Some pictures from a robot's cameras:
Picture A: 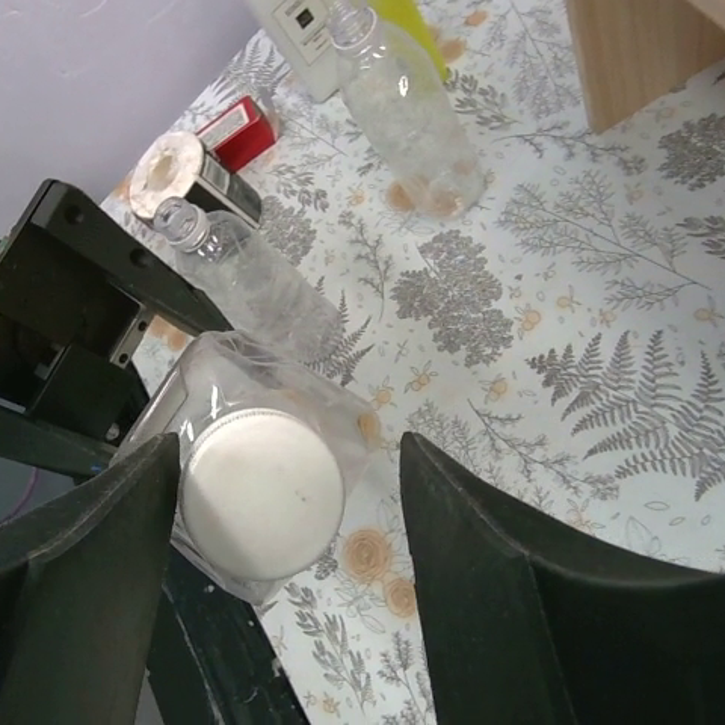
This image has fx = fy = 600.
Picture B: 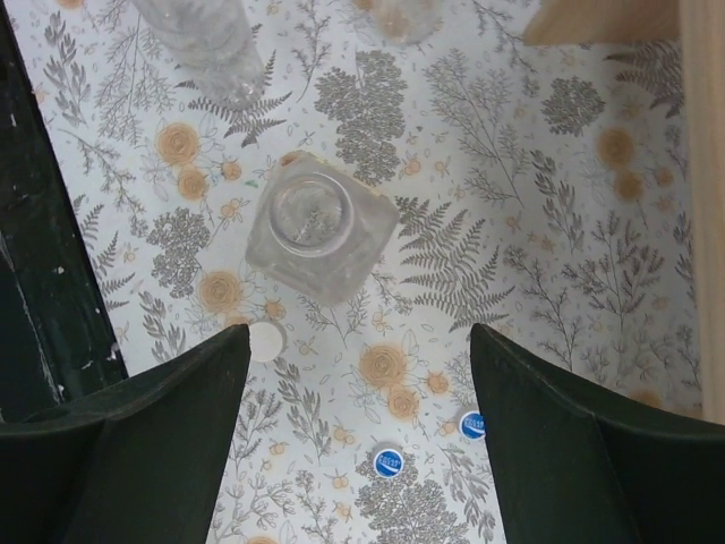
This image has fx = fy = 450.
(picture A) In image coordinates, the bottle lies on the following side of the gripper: left.
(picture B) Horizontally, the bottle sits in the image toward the left.
